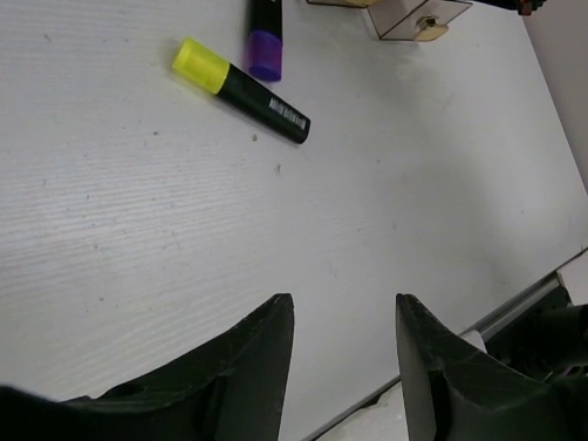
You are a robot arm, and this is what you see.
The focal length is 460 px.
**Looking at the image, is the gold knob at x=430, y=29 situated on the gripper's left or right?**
right

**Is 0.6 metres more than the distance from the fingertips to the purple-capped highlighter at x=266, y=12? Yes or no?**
Yes

